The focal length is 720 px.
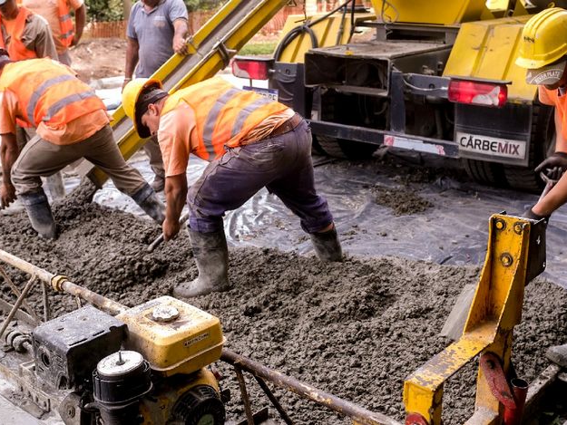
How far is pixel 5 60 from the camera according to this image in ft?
16.3

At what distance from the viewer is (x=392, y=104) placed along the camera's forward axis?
5632 millimetres

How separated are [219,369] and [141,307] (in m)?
0.94

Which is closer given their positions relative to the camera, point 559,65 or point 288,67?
point 559,65

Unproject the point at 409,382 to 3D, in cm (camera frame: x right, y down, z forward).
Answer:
(37, 51, 215)

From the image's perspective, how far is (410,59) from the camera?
5.68 m

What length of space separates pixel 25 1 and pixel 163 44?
71.3 inches

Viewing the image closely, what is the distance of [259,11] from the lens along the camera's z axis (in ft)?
19.8

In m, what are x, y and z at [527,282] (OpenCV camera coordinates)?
(0.84, 0.24, 2.47)

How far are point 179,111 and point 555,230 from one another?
2.89 metres

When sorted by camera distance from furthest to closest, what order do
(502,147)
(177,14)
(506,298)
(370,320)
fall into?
(177,14) → (502,147) → (370,320) → (506,298)

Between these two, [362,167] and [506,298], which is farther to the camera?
[362,167]

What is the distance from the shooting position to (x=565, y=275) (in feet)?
14.8

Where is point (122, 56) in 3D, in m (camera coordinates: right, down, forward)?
(-3.79, -3.68, 17.14)

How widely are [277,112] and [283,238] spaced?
60.7 inches

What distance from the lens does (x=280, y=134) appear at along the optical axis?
3.96 m

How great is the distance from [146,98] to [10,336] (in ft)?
4.85

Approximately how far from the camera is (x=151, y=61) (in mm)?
6559

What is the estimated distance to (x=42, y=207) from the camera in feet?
17.0

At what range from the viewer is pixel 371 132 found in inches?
230

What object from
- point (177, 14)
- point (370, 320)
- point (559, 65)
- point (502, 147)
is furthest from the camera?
point (177, 14)

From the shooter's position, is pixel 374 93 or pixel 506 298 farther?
pixel 374 93

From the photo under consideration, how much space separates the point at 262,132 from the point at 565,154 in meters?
1.55
